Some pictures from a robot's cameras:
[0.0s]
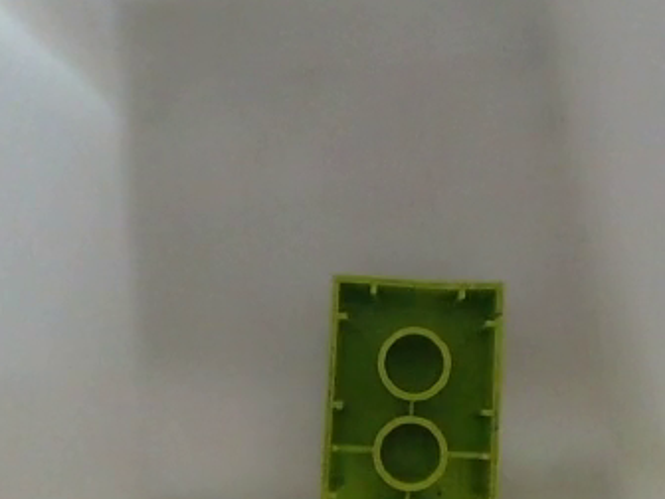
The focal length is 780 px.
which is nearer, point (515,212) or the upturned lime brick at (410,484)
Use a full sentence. Looking at point (515,212) and the upturned lime brick at (410,484), what sits nearer the lens is the upturned lime brick at (410,484).
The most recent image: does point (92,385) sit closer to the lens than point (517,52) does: Yes
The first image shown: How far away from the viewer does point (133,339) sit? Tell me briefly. Along the camera's viewing axis, point (133,339) is 17.1 cm out.
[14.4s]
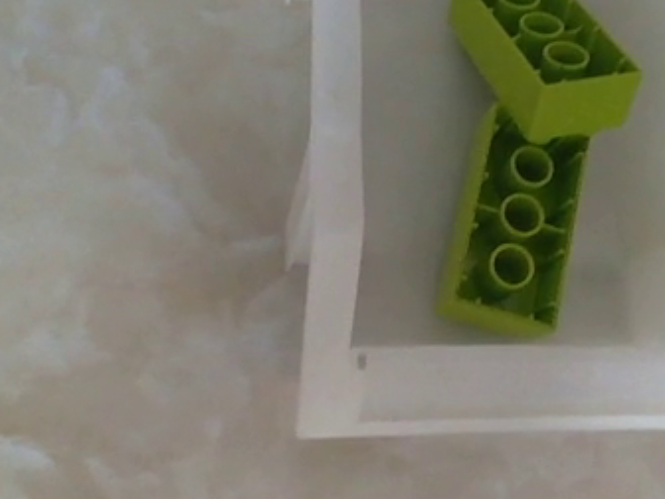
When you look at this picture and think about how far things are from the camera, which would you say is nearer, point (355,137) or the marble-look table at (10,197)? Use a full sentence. For point (355,137) versus the marble-look table at (10,197), closer to the camera is point (355,137).
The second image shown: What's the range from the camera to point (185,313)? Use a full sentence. From where the picture was taken, point (185,313) is about 22.9 cm away.
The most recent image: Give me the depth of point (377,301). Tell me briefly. Point (377,301) sits 23.5 cm from the camera.
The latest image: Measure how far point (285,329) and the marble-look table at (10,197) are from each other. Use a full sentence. As the crow flies, point (285,329) to the marble-look table at (10,197) is 8.9 cm.
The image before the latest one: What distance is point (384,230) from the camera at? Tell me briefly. Point (384,230) lies at roughly 16.7 cm from the camera.
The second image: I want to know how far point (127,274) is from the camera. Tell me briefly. Point (127,274) lies at roughly 23.0 cm from the camera.
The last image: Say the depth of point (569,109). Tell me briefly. Looking through the camera, point (569,109) is about 21.6 cm away.
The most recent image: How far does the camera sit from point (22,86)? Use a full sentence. The distance between the camera and point (22,86) comes out to 24.1 cm.
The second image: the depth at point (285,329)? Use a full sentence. Relative to the camera, point (285,329) sits at a depth of 23.2 cm.
